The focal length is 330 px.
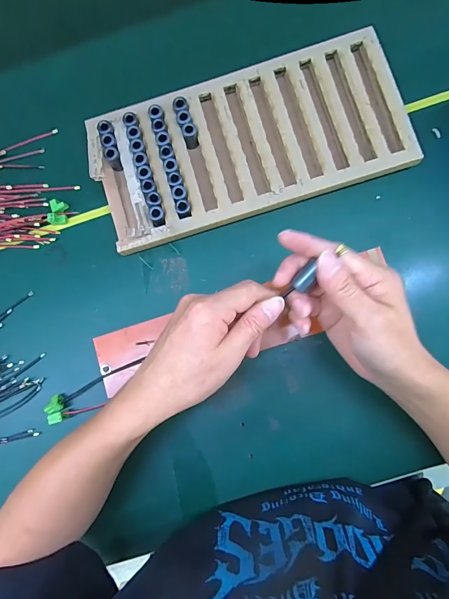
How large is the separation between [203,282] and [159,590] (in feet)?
0.924

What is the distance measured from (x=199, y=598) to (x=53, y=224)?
15.76 inches

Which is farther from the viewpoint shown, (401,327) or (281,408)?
(281,408)

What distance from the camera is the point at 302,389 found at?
385mm

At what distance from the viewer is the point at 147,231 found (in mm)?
382

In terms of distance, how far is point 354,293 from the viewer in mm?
260

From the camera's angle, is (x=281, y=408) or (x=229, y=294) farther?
(x=281, y=408)

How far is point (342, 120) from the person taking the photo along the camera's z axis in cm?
39.0

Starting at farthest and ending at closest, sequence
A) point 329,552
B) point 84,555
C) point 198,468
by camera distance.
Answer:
1. point 198,468
2. point 84,555
3. point 329,552

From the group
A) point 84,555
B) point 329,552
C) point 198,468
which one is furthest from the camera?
point 198,468

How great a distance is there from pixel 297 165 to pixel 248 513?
37.5cm

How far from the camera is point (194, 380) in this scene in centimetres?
25.7

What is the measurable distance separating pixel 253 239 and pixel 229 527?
0.296 m

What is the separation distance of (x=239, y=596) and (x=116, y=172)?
430 millimetres

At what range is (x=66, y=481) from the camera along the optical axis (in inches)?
10.96

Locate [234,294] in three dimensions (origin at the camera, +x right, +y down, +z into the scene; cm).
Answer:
(0.8, -0.4, 26.7)

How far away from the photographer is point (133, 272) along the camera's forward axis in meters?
0.405

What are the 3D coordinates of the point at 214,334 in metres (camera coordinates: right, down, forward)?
(-0.008, 0.027, 0.259)

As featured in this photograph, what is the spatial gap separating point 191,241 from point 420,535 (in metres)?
0.370

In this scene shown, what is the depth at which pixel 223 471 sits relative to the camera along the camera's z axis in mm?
374

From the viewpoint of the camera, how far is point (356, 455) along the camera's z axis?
37.1cm

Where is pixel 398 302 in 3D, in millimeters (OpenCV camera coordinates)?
(136, 2, 260)

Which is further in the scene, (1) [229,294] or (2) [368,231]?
(2) [368,231]
